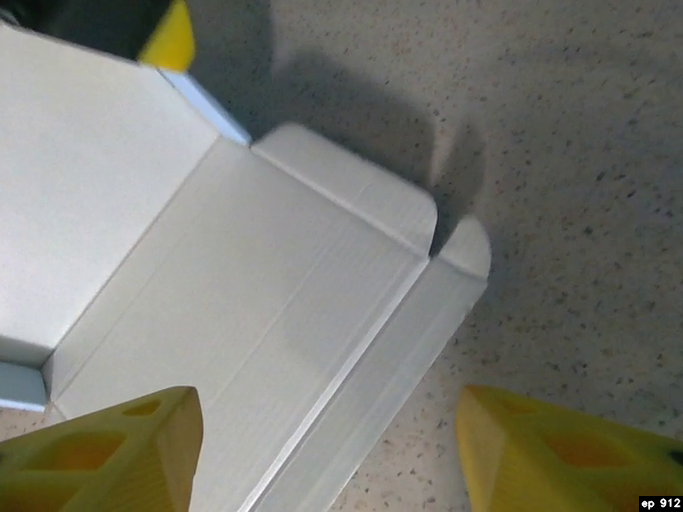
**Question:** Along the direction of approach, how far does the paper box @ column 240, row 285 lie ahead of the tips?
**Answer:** 141 mm

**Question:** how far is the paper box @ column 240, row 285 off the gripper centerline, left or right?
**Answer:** left: 46 mm

